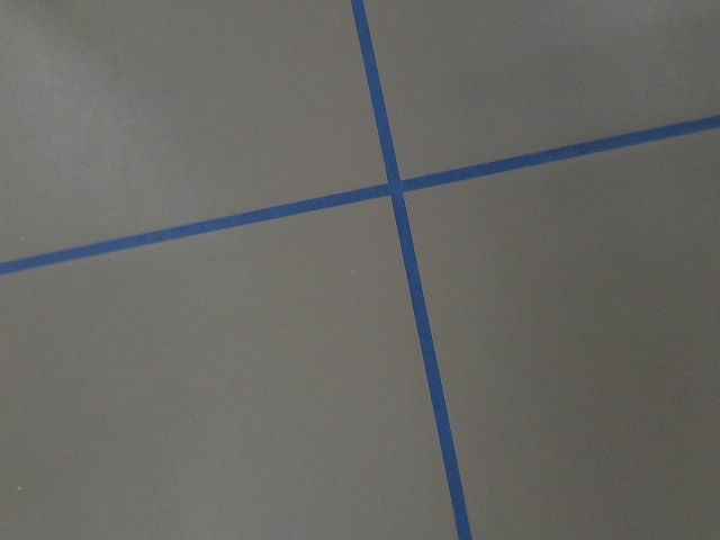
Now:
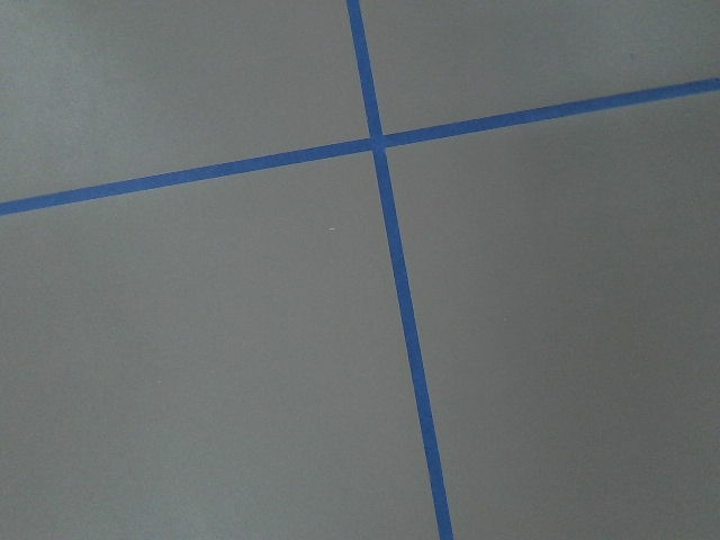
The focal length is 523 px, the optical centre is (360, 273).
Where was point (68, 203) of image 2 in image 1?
[102, 254]
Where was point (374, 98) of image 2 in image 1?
[391, 145]
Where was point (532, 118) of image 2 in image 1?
[547, 159]
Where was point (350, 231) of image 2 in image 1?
[371, 274]
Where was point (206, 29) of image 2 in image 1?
[229, 86]
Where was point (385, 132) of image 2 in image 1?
[403, 177]
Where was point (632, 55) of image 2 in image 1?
[645, 94]
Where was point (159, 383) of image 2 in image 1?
[190, 426]
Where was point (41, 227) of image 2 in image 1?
[77, 278]
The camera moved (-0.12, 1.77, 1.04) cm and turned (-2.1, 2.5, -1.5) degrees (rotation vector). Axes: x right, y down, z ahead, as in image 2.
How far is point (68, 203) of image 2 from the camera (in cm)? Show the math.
In image 1: (102, 254)
Lens distortion: small
With the camera's turn undone = (102, 254) rotated by (2.1, -2.5, 1.5) degrees = (73, 227)
Shift in y = 227 − 203 = 24 px
Pixels from centre = 227 − 273 = -46 px
Depth = (focal length × move down − pixels from centre × move ahead) / shift = (523 × 1.77 − (-46) × 1.04) / 24 = (925.71 − (-47.84)) / 24 = 973.55 / 24 = 40.6 cm
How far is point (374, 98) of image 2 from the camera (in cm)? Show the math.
In image 1: (391, 145)
Lens distortion: small
With the camera's turn undone = (391, 145) rotated by (2.1, -2.5, 1.5) degrees = (372, 125)
Shift in y = 125 − 98 = 27 px
Pixels from centre = 125 − 273 = -148 px
Depth = (focal length × move down − pixels from centre × move ahead) / shift = (523 × 1.77 − (-148) × 1.04) / 27 = (925.71 − (-153.92)) / 27 = 1079.63 / 27 = 40.0 cm
